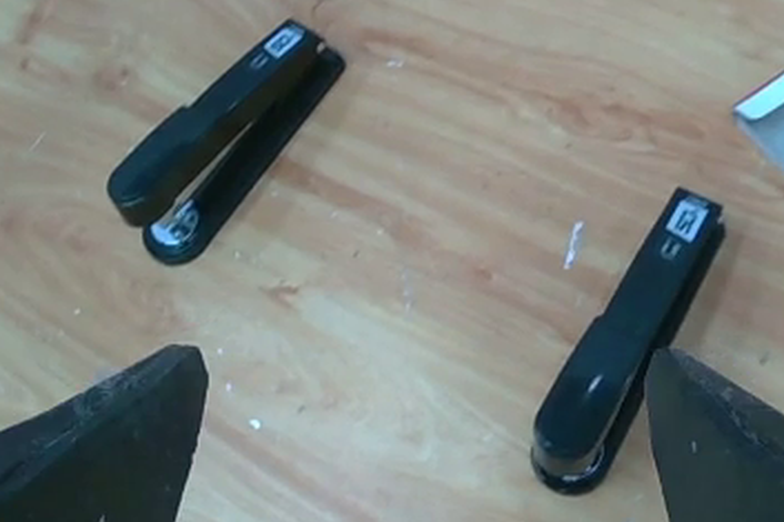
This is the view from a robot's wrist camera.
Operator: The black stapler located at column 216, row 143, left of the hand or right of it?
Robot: left
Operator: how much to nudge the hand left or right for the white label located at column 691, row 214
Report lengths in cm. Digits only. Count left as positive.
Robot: -11.3
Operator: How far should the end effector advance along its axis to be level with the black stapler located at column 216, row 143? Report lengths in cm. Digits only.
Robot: 26.0
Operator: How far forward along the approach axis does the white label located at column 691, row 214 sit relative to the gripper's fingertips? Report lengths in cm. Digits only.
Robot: 19.0
